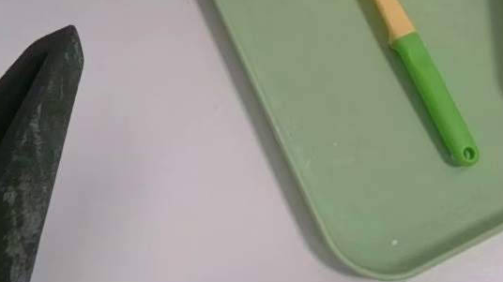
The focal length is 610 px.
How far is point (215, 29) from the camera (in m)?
0.336
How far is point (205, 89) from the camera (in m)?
0.324
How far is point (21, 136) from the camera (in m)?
0.091
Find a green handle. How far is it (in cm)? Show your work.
Position in the image: (410, 46)
Endpoints: (403, 36), (473, 164)
Size in pixels = √((473 − 403)² + (164 − 36)²) = 146 px
Real size ≈ 7.7 cm
Distance = focal length × real size / size in pixels = 610 × 7.7 / 146 = 32.2 cm
